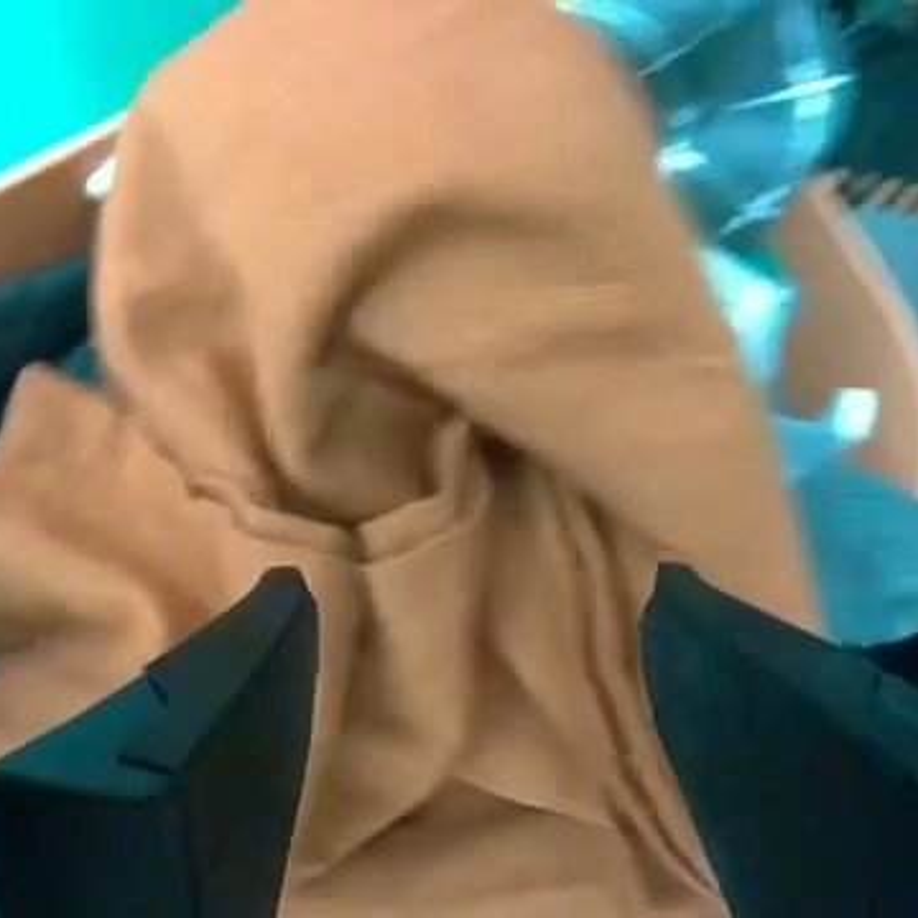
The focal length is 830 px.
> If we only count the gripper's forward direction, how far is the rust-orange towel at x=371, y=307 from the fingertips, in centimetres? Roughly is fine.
Roughly 4 centimetres.
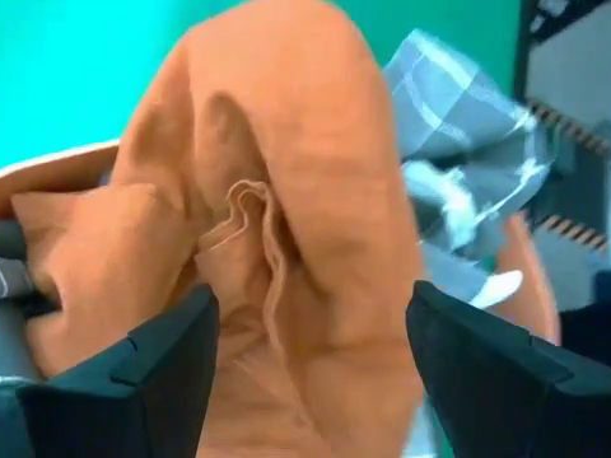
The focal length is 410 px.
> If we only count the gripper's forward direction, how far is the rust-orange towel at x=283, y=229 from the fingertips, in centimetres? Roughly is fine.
Roughly 4 centimetres.
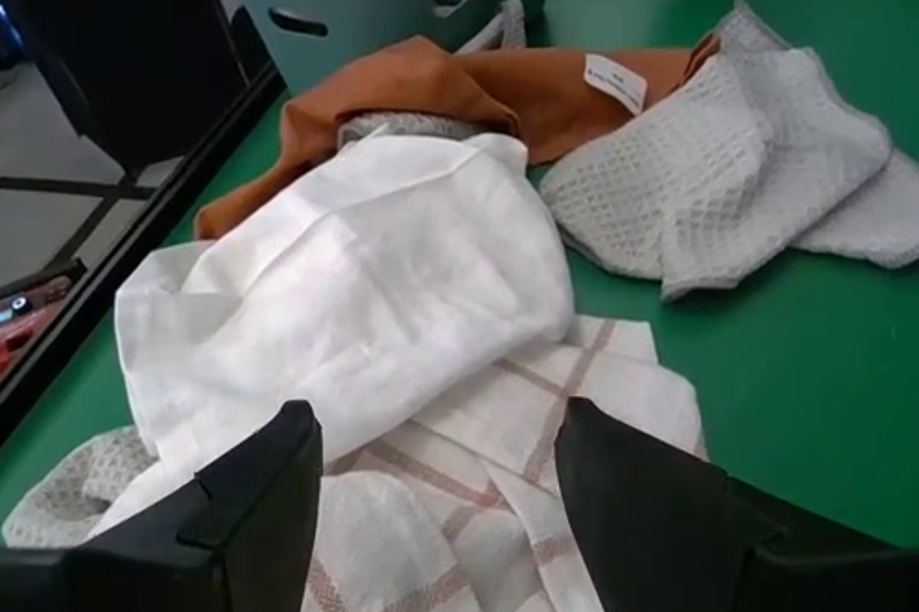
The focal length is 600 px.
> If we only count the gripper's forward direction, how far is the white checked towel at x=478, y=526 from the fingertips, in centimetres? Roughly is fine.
Roughly 8 centimetres.
